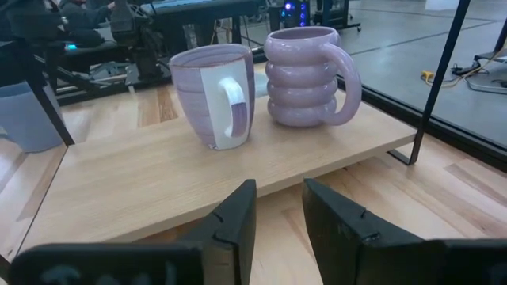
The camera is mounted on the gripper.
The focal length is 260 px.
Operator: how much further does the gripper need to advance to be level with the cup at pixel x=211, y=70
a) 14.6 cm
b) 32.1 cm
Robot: a
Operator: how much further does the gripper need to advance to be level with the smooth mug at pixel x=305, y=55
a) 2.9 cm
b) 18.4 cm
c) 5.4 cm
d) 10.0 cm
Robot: b
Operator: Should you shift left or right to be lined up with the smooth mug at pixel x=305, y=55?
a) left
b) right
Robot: b
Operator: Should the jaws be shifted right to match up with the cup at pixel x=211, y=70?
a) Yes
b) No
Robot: b
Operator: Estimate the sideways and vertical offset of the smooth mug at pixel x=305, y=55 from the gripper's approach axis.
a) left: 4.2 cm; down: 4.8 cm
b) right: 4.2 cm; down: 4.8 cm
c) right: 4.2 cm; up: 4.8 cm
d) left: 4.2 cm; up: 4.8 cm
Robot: c
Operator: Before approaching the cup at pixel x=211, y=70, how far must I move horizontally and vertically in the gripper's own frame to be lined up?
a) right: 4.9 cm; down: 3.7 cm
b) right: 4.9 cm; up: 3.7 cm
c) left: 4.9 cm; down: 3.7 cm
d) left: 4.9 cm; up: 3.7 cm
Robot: d
